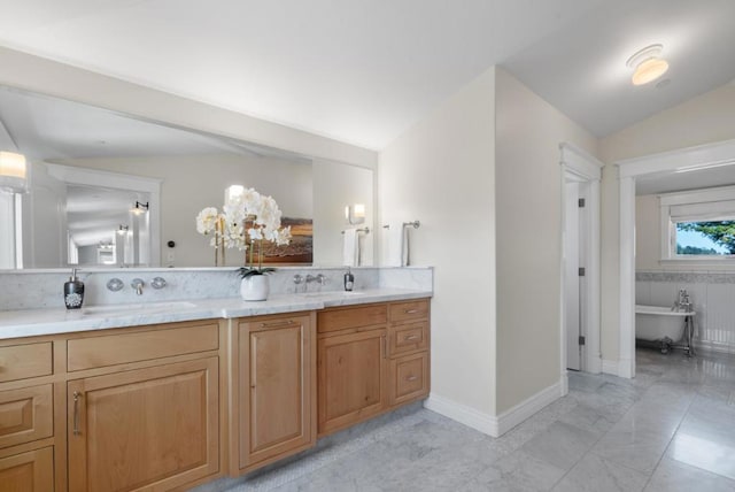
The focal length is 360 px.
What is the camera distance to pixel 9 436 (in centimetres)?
127

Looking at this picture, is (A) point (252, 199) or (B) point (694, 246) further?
(B) point (694, 246)

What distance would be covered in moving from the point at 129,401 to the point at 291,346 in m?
0.74

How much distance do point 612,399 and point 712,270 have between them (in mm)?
2751

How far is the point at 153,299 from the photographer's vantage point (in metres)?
2.04

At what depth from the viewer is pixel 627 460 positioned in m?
2.07

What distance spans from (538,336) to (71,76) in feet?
11.0

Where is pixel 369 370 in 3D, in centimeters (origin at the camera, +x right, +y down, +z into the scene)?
(1, 83, 238)

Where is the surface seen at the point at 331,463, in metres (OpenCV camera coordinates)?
(-0.21, 1.25, 2.05)

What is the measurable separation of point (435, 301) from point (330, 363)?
3.23 ft

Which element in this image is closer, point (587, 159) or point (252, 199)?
point (252, 199)

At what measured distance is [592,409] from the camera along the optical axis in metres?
2.75

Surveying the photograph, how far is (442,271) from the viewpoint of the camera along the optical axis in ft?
8.84

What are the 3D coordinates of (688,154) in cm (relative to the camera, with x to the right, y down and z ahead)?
(290, -83, 322)

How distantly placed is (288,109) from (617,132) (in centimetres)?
330

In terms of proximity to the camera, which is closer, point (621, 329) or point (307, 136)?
point (307, 136)

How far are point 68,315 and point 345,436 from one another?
5.46 ft

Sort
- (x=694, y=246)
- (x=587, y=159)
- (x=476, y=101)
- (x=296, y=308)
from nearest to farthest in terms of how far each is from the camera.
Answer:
(x=296, y=308), (x=476, y=101), (x=587, y=159), (x=694, y=246)

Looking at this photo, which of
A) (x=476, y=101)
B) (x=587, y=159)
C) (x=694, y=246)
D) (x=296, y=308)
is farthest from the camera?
(x=694, y=246)

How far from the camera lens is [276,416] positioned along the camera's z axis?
187 centimetres

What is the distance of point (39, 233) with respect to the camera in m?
1.80

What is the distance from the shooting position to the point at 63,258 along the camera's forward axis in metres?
1.83

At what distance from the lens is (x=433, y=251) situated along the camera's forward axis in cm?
276
